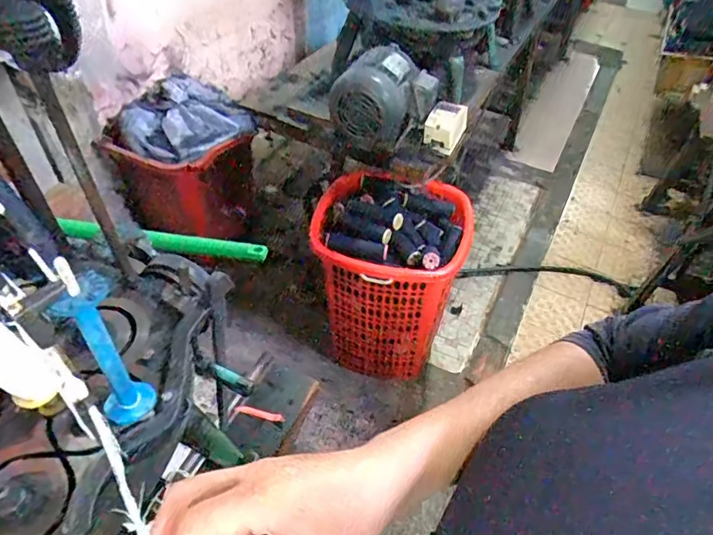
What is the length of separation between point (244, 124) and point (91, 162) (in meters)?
0.445

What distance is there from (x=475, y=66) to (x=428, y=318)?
28.44 inches

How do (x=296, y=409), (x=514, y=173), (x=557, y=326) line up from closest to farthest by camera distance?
1. (x=296, y=409)
2. (x=557, y=326)
3. (x=514, y=173)

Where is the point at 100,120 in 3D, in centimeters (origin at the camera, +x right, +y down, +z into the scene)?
(-70.4, -40.5, 144.6)

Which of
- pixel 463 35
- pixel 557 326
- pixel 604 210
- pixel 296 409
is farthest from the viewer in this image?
pixel 604 210

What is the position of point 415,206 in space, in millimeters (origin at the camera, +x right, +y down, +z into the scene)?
(159, -162, 1323)

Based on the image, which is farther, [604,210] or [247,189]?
[604,210]

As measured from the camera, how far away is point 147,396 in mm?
526

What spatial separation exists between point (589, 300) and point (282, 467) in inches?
64.62

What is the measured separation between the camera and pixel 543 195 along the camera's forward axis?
2.047m

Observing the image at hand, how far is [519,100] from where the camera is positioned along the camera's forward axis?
215.8cm

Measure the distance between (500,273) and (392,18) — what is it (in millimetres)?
972

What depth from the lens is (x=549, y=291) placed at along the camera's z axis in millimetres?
1710

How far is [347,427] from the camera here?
1.425m

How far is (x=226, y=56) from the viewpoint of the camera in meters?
1.770

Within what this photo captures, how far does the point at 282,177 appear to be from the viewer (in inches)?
67.74

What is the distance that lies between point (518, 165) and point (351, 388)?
1271 mm

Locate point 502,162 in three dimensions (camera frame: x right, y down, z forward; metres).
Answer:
(0.626, -0.447, 2.120)

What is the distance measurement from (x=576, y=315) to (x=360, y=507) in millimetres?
1559

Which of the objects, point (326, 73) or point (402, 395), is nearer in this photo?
point (402, 395)

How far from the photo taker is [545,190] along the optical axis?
2.052 meters

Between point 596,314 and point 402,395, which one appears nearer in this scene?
point 402,395

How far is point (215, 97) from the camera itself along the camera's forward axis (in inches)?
59.83
